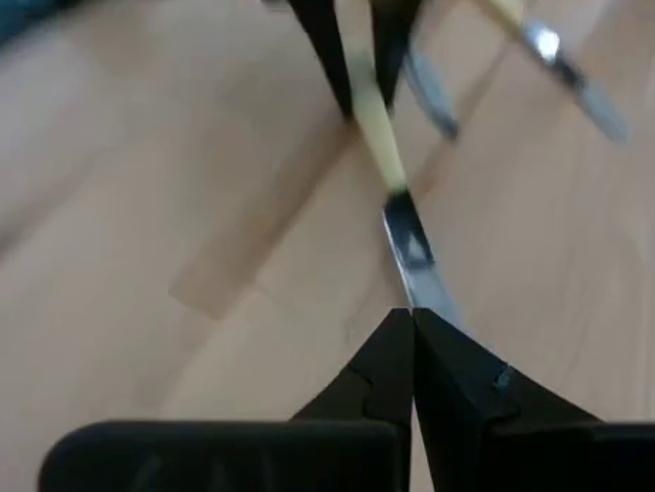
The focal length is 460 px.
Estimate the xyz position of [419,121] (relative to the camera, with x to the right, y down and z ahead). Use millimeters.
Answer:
(51, -69, 252)

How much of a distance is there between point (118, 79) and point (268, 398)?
7.36 inches

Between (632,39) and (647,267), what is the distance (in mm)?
194

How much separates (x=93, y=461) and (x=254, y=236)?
6.86 inches

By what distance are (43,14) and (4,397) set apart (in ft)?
0.709

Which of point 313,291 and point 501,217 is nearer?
point 313,291

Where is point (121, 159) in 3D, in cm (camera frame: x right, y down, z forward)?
(-9.7, -4.1, 22.5)

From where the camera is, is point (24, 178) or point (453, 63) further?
point (453, 63)

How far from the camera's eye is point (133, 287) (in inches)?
7.62

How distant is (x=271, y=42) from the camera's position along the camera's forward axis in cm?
27.6

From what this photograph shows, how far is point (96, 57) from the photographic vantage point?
0.258 meters

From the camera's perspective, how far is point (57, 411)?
0.168 metres

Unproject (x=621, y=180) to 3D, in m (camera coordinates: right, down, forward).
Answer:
(0.163, -0.036, 0.240)

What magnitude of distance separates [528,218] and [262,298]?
136 millimetres

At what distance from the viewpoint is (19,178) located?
0.708 feet

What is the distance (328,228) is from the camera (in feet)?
0.699

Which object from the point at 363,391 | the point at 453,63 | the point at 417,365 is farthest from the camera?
the point at 453,63

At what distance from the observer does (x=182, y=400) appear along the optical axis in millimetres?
172

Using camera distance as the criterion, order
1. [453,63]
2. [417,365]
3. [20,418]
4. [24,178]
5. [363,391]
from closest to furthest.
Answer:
[363,391], [417,365], [20,418], [24,178], [453,63]

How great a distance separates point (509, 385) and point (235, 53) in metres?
0.254

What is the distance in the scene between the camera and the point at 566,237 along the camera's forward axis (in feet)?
0.718

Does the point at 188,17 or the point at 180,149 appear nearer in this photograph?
the point at 180,149

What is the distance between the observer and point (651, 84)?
0.931 ft
